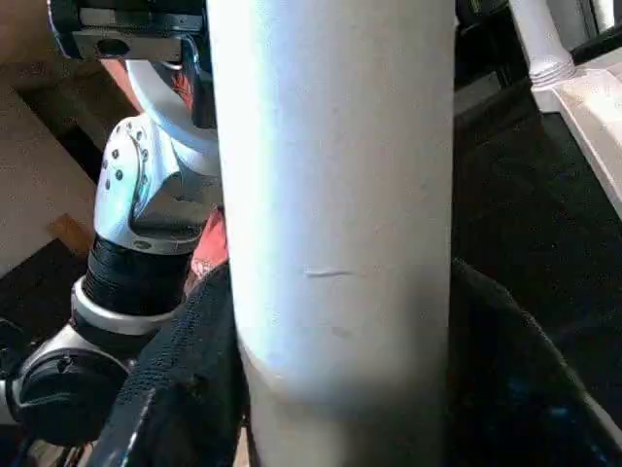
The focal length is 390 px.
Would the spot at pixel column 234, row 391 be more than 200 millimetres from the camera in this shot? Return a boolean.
false

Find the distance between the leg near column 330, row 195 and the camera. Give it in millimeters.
60 millimetres or so.

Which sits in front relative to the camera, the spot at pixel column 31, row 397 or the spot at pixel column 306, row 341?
The spot at pixel column 306, row 341 is in front.

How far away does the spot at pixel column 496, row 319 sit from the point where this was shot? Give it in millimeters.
Around 72 millimetres.

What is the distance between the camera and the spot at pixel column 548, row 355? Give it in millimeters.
The spot at pixel column 548, row 355 sits about 65 millimetres away.

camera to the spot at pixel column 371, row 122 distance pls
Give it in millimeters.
Roughly 58 millimetres.

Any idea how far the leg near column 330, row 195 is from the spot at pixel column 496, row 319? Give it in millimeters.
40 millimetres or so.

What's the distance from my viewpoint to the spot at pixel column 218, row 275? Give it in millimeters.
85 millimetres or so.

